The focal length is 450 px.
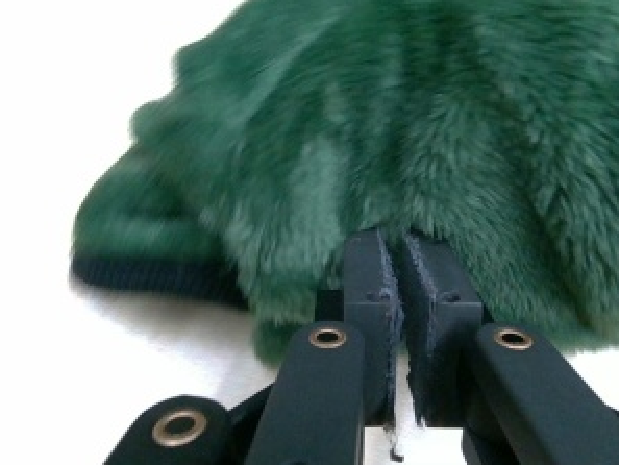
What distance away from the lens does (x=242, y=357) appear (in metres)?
0.11

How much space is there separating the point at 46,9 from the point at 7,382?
0.15 m

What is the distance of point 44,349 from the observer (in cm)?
13.2

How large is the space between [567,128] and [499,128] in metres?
0.01

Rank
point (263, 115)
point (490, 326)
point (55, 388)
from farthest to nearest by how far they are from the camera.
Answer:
point (55, 388) → point (263, 115) → point (490, 326)

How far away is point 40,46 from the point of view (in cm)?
18.4

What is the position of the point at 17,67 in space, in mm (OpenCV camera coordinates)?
(-108, -61, 178)

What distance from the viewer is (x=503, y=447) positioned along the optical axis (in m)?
0.07

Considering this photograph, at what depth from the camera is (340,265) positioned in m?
0.11

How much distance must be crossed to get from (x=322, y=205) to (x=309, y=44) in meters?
0.04

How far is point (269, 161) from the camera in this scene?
0.11 meters

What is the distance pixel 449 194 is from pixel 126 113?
0.13m

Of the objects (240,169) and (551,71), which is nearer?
(551,71)

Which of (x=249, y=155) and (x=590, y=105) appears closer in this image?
(x=590, y=105)

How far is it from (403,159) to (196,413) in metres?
0.07

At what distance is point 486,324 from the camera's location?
0.08 meters

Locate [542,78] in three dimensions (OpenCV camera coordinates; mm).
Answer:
(44, -29, 82)

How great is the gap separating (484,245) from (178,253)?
0.267 ft

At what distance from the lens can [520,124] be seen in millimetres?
86

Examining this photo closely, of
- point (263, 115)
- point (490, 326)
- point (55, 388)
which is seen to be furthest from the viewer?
point (55, 388)

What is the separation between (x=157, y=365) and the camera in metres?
0.13

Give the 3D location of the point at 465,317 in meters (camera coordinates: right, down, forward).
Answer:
(0.028, 0.015, 0.078)

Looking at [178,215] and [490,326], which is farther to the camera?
[178,215]
